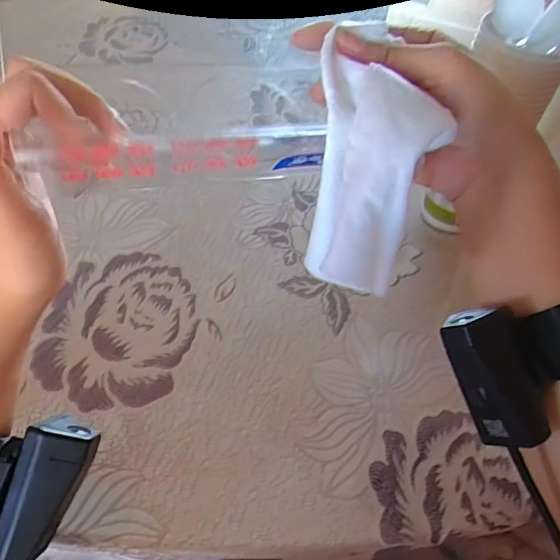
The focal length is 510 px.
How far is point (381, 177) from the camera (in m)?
0.213
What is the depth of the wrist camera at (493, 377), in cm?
26.2
